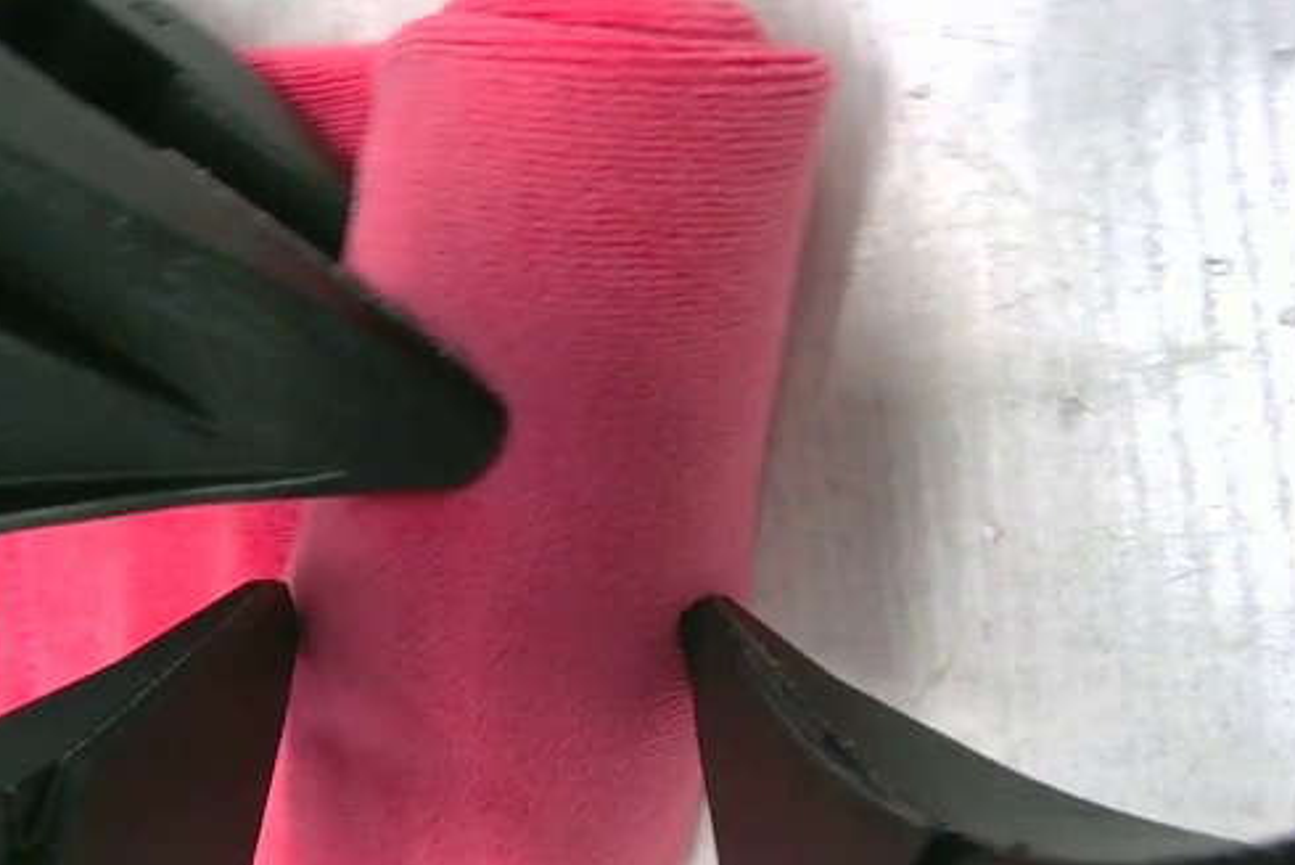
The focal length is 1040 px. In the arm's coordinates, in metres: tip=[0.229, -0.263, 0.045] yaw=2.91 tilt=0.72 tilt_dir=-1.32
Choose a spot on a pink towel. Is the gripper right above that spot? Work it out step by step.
Pink towel: pixel (585, 152)
Spot straight below the gripper: (488, 615)
Error right in the picture ≈ 0.016 m
Error up in the picture ≈ 0.062 m
Picture right, in the arm's axes = (cos(yaw), sin(yaw)) = (cos(2.91), sin(2.91)) = (-0.973, 0.230)
Picture up, in the arm's axes = (-sin(yaw), cos(yaw)) = (-0.230, -0.973)
Move = error right * picture right + error up * picture up = 0.016 * (-0.973, 0.230) + 0.062 * (-0.230, -0.973) = (-0.030, -0.057) m
Goal = tip + move = (0.229, -0.263) + (-0.030, -0.057) = (0.199, -0.320) m
Distance to move = sqrt((-0.030)^2 + (-0.057)^2) = 0.064 m
Lined up (within 0.02 m)? 0.064 >= 0.02, so no
